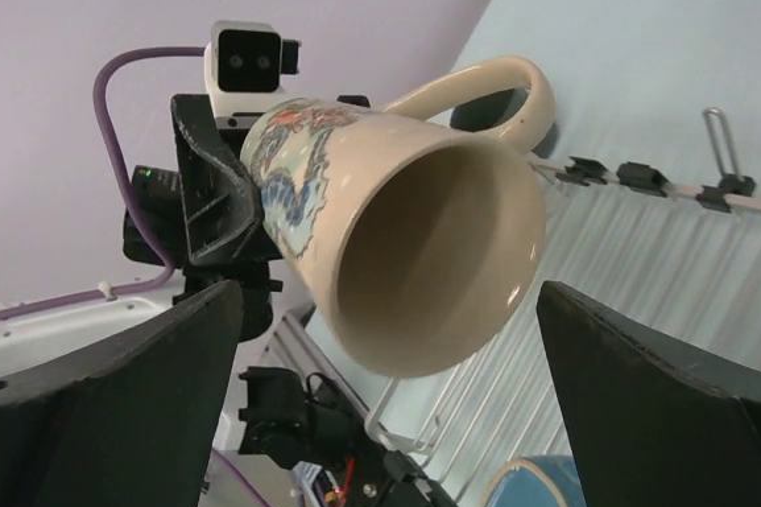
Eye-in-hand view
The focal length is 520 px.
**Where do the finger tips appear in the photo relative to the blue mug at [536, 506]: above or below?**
above

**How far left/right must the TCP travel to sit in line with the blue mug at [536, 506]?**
73 millimeters to the right

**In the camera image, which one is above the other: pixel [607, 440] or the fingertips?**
the fingertips

